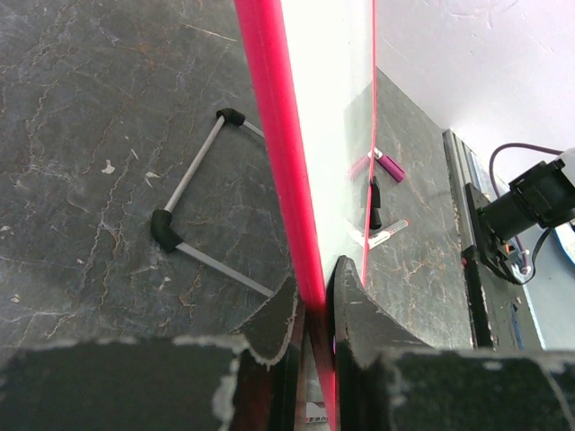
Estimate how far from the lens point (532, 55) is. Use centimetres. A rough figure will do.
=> 69
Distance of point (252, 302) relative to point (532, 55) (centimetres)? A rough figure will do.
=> 75
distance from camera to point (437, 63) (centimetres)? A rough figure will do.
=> 74
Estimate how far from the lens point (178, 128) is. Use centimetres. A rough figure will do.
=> 29
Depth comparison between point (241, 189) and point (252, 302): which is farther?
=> point (241, 189)
